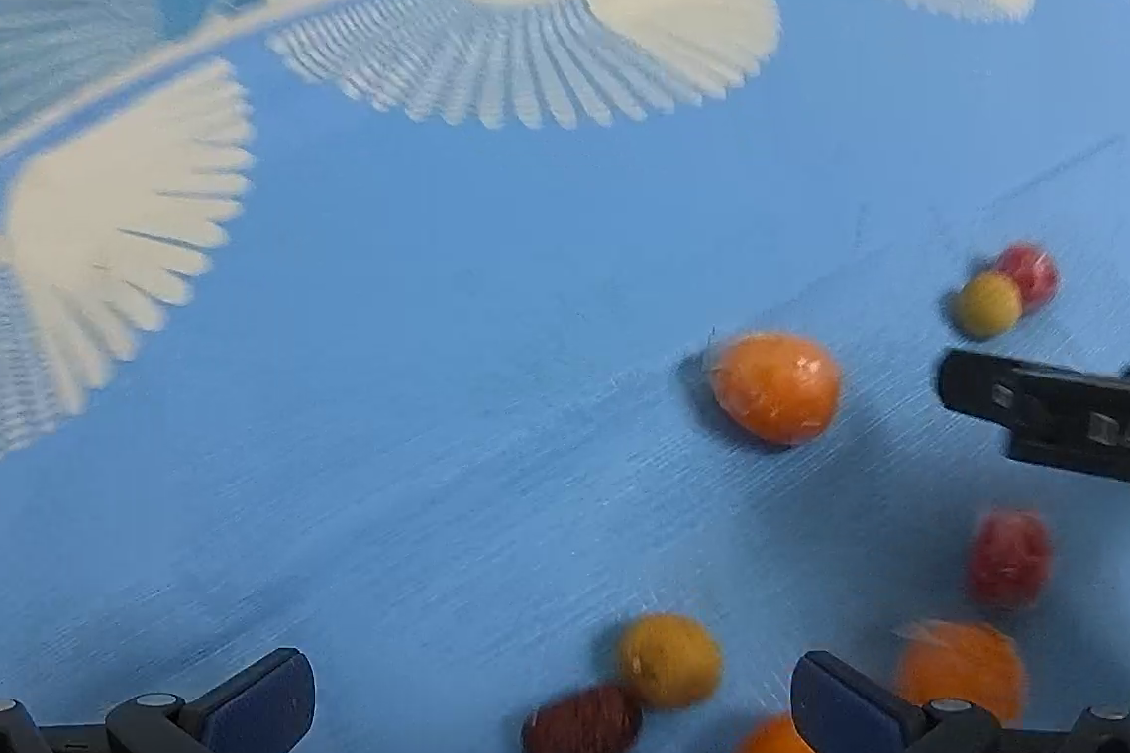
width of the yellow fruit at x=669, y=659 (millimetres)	27
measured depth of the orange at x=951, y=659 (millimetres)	175
